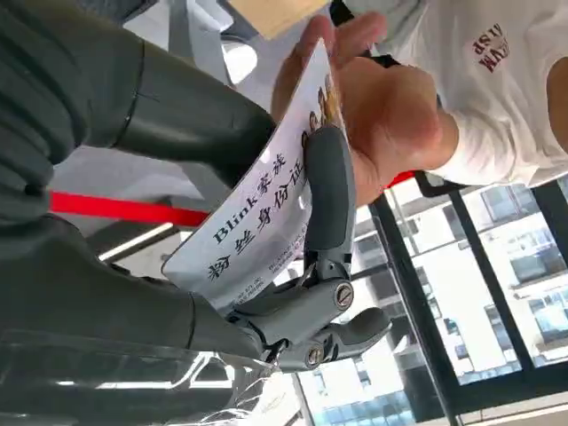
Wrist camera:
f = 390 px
(1) What's the z-distance of the spot at (145,23) from the camera in centimetres? Round it. Digits only.
Solution: 141
(2) Depth estimate for the spot at (406,248), please. Give it in centimetres. Round it. Digits only.
Solution: 344
(3) The spot at (530,374) and the spot at (269,79): distance in centimetres? Round it. Digits only.
Solution: 294
(4) Depth check: which is nearer the camera, the spot at (269,79) or the spot at (530,374)?
Solution: spot at (269,79)
(5) Taking 500 cm as the threshold, is the spot at (503,398) beyond it from the camera? (yes/no)
Solution: No
